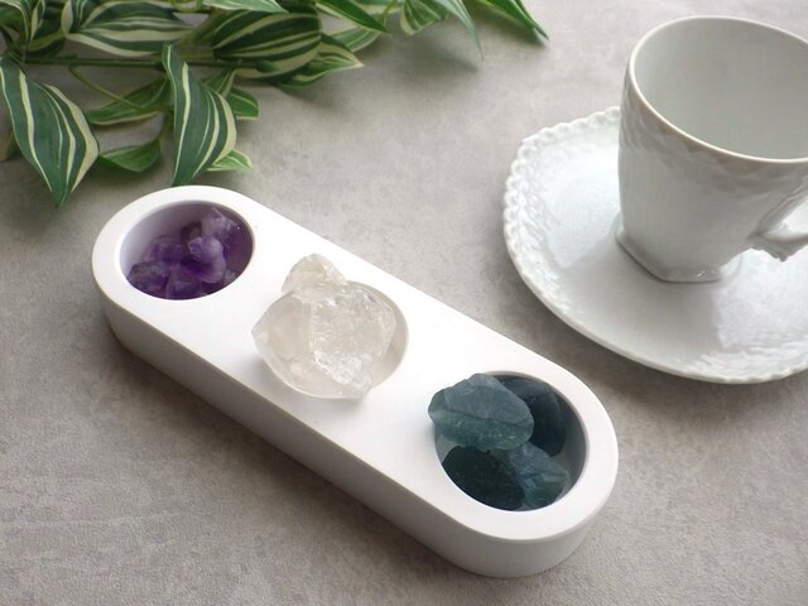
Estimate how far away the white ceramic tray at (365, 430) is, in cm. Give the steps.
Opposite edges: (112, 216), (593, 519)
Actual span ≈ 19.0 cm
Apparent span = sqrt((593 - 112)^2 + (519 - 216)^2) = 568 px
Focal length ≈ 790 px
Distance = focal length * actual span / apparent span = 790 * 19.0 / 568 = 26.4 cm
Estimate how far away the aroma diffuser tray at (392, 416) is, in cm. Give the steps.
Opposite edges: (114, 215), (594, 519)
Actual span ≈ 19.0 cm
Apparent span = sqrt((594 - 114)^2 + (519 - 215)^2) = 568 px
Distance = focal length * actual span / apparent span = 790 * 19.0 / 568 = 26.4 cm
